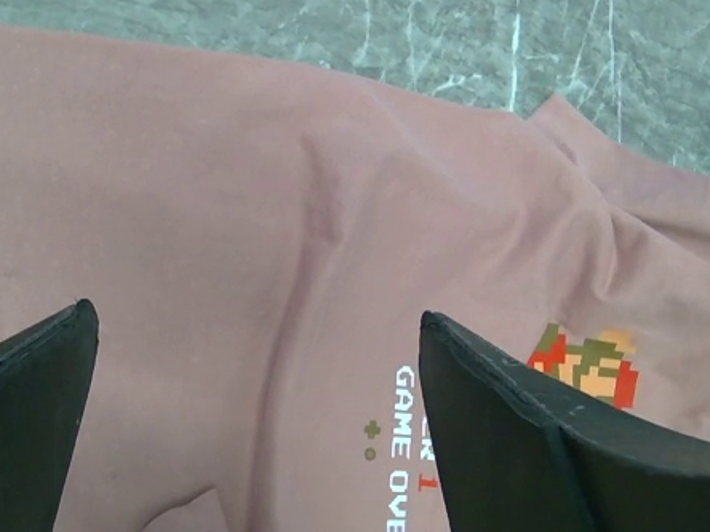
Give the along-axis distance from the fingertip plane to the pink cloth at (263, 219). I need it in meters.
~0.157 meters.

